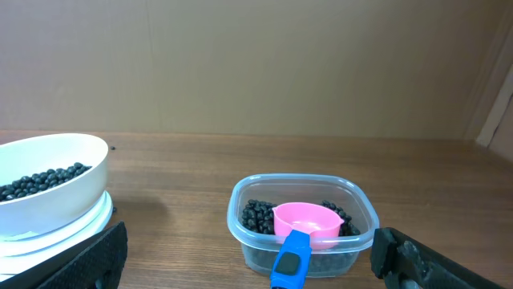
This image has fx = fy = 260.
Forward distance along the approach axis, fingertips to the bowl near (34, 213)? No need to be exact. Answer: approximately 0.13 m
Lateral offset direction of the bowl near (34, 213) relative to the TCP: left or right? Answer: left
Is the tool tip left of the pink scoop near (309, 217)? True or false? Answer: true
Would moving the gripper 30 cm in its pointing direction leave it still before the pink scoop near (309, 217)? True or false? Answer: false
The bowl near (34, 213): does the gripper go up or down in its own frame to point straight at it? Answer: down
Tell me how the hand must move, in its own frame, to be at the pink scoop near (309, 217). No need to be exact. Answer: right by 0.06 m, down by 0.13 m, forward by 0.17 m
